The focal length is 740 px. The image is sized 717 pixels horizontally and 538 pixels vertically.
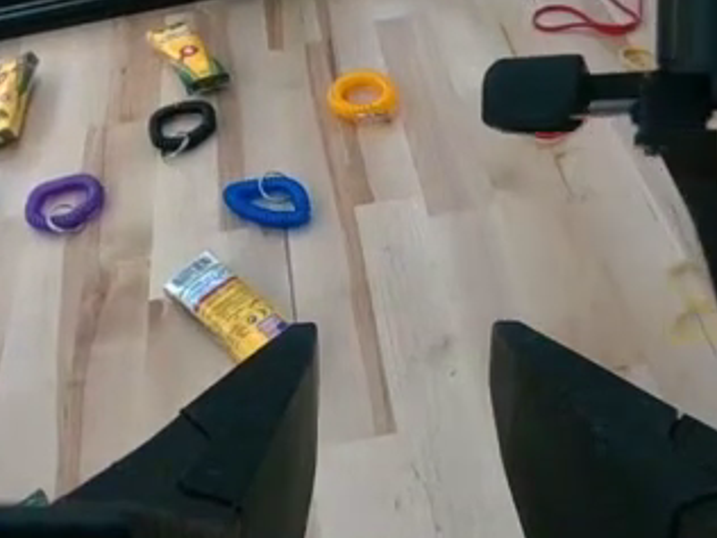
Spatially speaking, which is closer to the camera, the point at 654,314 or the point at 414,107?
the point at 654,314

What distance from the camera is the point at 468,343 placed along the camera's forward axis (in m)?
0.398

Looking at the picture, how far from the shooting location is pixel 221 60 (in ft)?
1.909

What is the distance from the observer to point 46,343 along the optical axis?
432 millimetres

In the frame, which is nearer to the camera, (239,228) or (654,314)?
(654,314)

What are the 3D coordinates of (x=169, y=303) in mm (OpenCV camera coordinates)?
(-113, 20, 438)

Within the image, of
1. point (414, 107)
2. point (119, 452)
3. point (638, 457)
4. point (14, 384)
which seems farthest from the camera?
point (414, 107)

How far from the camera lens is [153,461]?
2.56 inches

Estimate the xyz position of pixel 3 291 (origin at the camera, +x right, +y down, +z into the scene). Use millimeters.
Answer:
(-225, 14, 459)

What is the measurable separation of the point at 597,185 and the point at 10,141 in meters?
0.427

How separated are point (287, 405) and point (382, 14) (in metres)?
0.561

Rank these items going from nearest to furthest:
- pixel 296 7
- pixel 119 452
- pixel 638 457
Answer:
pixel 638 457
pixel 119 452
pixel 296 7

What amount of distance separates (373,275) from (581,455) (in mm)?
356

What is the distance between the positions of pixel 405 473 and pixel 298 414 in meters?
0.291

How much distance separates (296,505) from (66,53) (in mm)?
623

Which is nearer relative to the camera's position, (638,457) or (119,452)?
(638,457)

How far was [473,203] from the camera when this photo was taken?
45.8cm

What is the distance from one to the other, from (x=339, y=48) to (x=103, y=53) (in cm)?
20.6

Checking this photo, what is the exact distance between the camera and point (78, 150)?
1.756ft

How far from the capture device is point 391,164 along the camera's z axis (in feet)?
1.599

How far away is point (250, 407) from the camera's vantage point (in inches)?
3.02

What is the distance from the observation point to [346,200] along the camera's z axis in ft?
1.548

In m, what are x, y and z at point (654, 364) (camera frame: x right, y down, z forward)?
(0.149, 0.048, 0.378)
